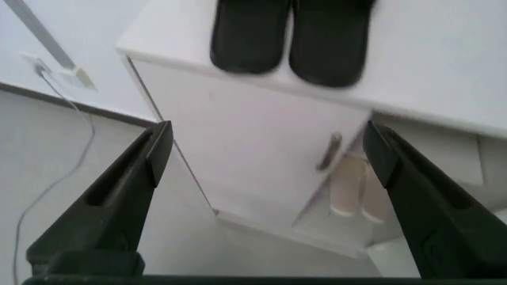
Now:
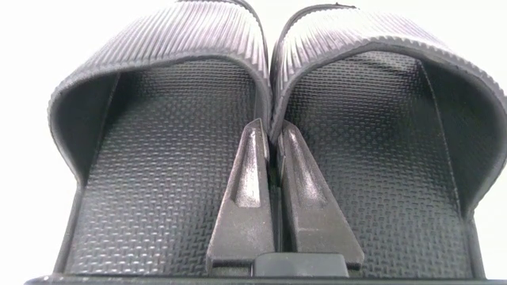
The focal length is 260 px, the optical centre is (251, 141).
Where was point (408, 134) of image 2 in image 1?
out of view
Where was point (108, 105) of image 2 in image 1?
out of view
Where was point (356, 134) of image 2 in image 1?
out of view
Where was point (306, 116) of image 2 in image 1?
out of view
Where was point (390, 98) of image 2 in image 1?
out of view
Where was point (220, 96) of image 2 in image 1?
out of view
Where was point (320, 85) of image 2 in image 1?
out of view
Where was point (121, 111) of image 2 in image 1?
out of view
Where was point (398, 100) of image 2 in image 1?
out of view
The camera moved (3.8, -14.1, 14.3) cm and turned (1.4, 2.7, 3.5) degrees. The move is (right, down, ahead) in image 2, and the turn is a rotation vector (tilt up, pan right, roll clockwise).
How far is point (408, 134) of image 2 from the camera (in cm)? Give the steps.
Match in image 1: out of view, so can't triangulate
Estimated depth ≈ 12.0 cm
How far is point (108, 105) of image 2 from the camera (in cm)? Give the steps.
Match in image 1: out of view, so can't triangulate
Estimated depth ≈ 12.7 cm
